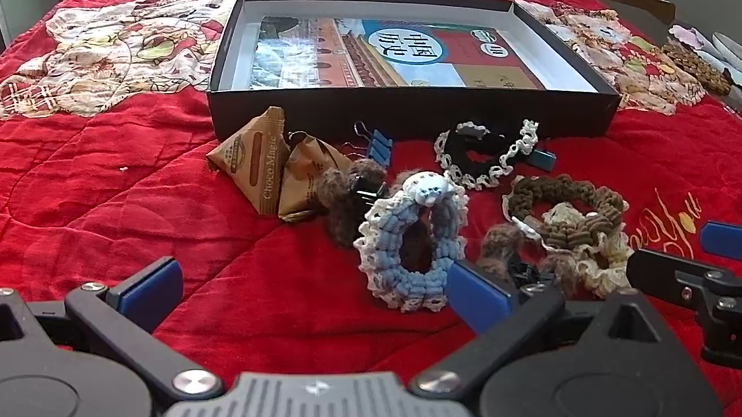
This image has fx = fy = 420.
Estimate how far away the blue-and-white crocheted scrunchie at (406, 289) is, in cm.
19.2
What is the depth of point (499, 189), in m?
0.247
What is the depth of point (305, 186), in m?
0.226
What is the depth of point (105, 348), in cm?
7.2
